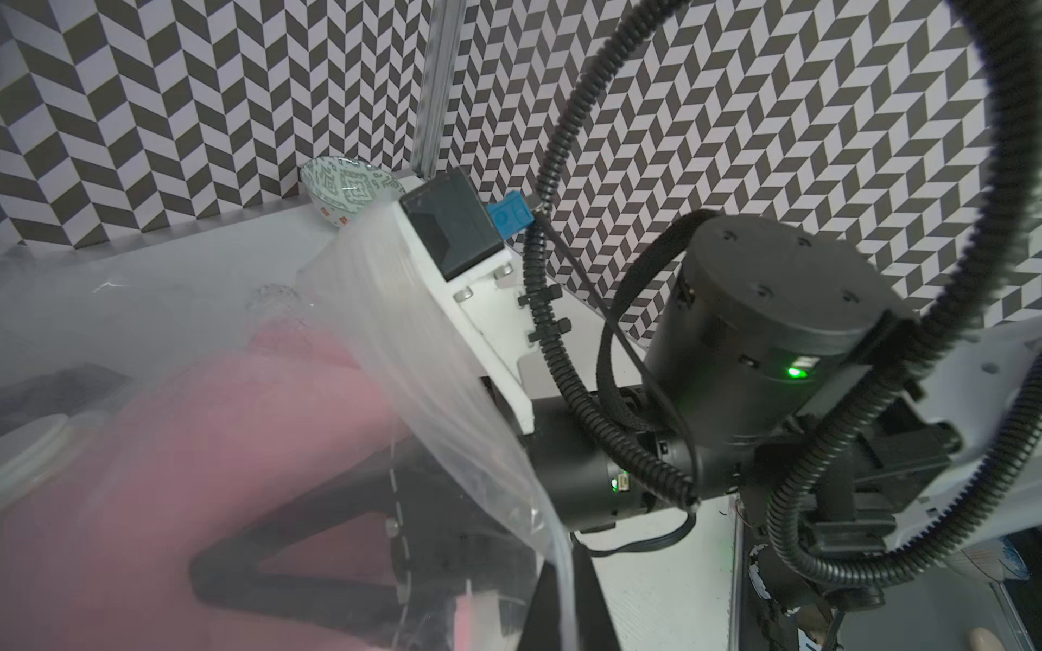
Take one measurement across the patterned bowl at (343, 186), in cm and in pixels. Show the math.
Real size ~ 10.4 cm
Edges: (311, 201), (376, 167)
Apparent size = sqrt((376 - 311)**2 + (201 - 167)**2) = 73 px
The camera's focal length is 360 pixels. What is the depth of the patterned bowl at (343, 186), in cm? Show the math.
Depth = focal length * real size / apparent size = 360 * 10.4 / 73 = 51.3 cm
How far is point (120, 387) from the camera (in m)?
0.298
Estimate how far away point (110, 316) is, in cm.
32.7
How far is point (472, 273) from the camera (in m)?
0.130
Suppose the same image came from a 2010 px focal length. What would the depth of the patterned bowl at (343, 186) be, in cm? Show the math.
Depth = focal length * real size / apparent size = 2010 * 10.4 / 73 = 286.4 cm
